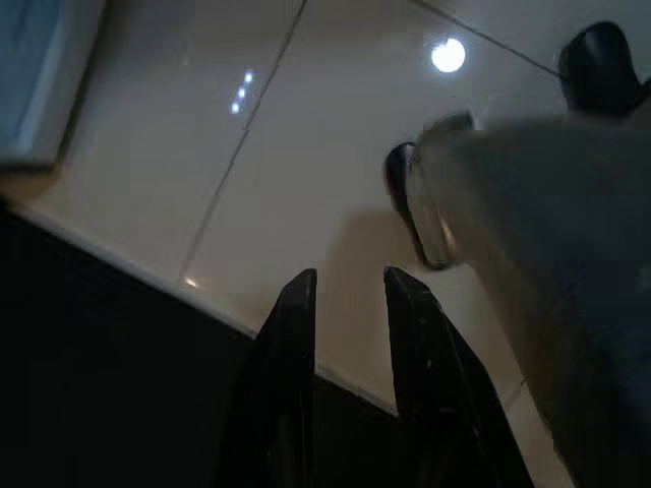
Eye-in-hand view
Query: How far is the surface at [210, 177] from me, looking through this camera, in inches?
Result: About 25.1 in.
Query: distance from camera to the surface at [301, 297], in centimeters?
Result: Maybe 9.1 cm.
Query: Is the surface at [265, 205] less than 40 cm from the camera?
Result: no
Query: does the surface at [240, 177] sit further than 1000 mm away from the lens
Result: no
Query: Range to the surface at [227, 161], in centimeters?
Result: Somewhere near 63.1 cm.
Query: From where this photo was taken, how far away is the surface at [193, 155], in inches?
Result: Roughly 24.9 in from the viewpoint.
